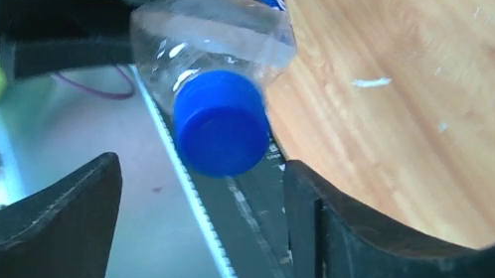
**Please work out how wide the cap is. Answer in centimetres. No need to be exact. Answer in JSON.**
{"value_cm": 3}

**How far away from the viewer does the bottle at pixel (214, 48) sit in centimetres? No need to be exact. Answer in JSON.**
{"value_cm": 16}

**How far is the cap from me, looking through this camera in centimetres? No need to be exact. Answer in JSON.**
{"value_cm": 12}

